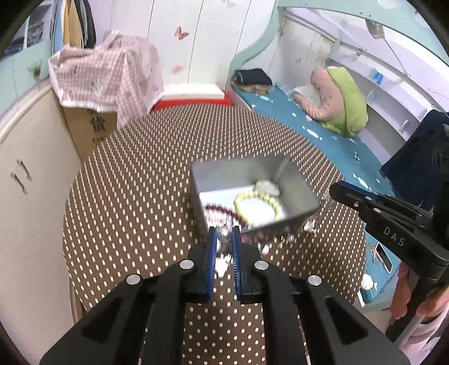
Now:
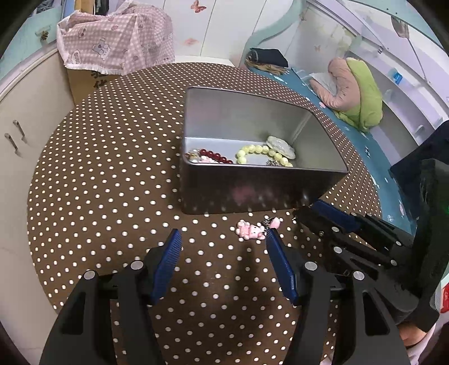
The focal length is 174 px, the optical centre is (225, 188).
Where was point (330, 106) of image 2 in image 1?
[316, 118]
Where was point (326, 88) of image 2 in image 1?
[310, 100]
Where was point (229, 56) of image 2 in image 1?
[215, 79]
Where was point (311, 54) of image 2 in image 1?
[293, 68]
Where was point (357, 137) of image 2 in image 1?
[344, 145]
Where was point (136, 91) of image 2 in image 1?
[141, 144]
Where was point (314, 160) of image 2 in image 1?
[294, 197]
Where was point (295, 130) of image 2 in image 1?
[278, 170]
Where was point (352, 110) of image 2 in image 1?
[338, 118]
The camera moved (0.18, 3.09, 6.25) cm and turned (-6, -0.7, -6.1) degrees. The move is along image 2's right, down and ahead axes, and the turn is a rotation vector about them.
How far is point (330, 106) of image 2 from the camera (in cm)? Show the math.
Match in image 1: (316, 118)
Lens distortion: too large to triangulate
Depth by eye ≈ 113.4 cm
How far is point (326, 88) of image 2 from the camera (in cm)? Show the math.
Match in image 1: (310, 100)
Lens distortion: too large to triangulate
Depth by eye ≈ 115.2 cm
